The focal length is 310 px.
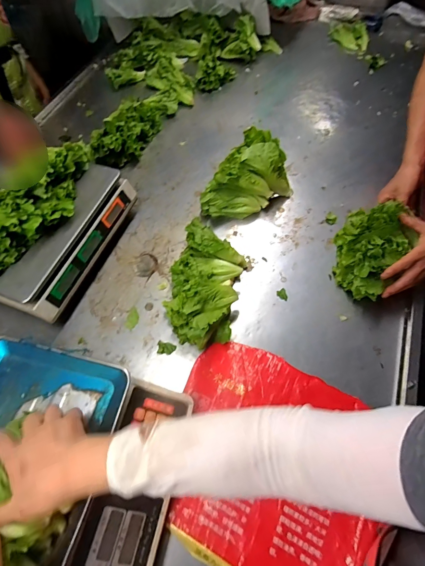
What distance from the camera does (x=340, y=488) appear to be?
0.734 feet

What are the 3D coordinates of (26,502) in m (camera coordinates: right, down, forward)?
(-0.187, 0.221, 0.312)

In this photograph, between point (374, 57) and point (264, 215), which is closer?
point (264, 215)

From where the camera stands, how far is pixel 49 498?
0.302 meters

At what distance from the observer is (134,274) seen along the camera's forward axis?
2.179 ft

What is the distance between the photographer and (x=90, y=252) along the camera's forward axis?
0.622 m

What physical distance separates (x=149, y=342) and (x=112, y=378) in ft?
0.454

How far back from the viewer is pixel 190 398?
50.5 centimetres

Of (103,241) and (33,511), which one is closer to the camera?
(33,511)

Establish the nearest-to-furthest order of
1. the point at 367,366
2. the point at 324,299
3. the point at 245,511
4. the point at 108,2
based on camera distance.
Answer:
the point at 245,511 → the point at 367,366 → the point at 324,299 → the point at 108,2

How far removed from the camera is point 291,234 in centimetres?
69.8

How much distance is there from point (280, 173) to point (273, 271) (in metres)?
0.228

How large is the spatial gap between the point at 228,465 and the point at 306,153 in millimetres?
784

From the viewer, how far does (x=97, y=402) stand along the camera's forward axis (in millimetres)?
449

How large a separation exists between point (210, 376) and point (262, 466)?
28.1 cm

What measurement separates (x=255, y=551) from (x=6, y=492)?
1.106ft

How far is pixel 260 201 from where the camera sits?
0.715m

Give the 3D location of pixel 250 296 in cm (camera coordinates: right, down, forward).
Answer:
(7.7, 2.8, 63.1)

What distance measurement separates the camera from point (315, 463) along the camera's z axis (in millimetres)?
238

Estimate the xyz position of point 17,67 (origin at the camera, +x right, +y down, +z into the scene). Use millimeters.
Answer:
(-675, -748, 1075)

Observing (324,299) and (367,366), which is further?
(324,299)

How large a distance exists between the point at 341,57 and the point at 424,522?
1.277 metres

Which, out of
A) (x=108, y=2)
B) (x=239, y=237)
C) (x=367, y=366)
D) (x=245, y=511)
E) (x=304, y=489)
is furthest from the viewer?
(x=108, y=2)
